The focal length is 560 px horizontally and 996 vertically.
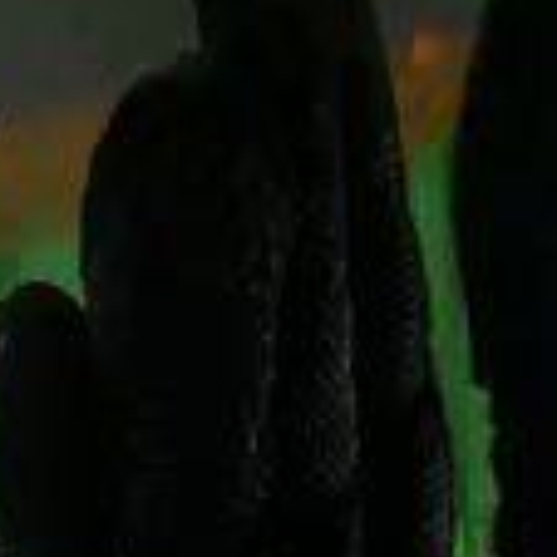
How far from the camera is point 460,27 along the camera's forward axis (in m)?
0.317

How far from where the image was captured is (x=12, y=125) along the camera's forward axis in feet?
0.919

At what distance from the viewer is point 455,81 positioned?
36.3cm

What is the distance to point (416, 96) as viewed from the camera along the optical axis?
0.366m

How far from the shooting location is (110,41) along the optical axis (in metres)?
0.251

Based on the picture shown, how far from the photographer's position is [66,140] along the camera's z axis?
305 millimetres

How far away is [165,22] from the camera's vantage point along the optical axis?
0.819ft

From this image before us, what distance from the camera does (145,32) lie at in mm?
252
